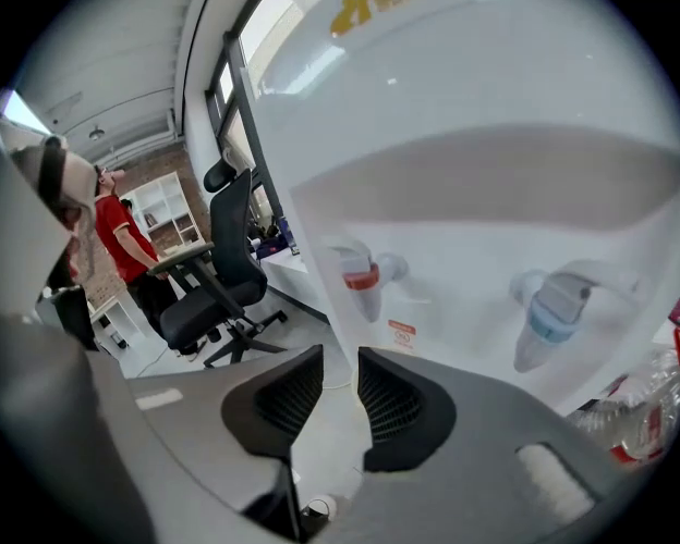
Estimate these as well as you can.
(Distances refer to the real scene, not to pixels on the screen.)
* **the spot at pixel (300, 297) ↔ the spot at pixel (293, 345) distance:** 32.4 centimetres
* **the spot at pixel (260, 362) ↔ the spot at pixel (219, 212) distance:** 108.4 centimetres
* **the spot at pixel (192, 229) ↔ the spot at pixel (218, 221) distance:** 193.1 centimetres
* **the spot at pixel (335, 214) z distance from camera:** 12.2 centimetres
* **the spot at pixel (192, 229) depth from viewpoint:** 196.9 centimetres
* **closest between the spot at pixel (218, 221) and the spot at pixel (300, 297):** the spot at pixel (218, 221)
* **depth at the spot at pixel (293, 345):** 91.7 centimetres
